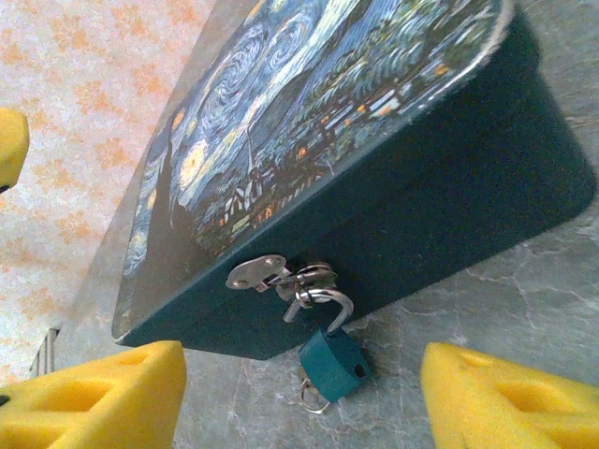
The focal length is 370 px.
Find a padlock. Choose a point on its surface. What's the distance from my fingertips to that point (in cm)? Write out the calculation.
Where the fingertips would meet: at (304, 359), depth ~ 9.3 cm
Padlock: at (335, 367), depth ~ 13.2 cm
Forward = object depth - fingertip depth = 13.2 - 9.3 = 3.9 cm
Right of the fingertips ~ 1.1 cm
Down from the fingertips ~ 1.7 cm
Total distance = sqrt(forward**2 + right**2 + down**2) = sqrt(3.9**2 + 1.1**2 + 1.7**2) = 4.4 cm
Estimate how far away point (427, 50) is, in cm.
7.3
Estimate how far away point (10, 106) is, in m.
0.54
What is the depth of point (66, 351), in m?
0.49
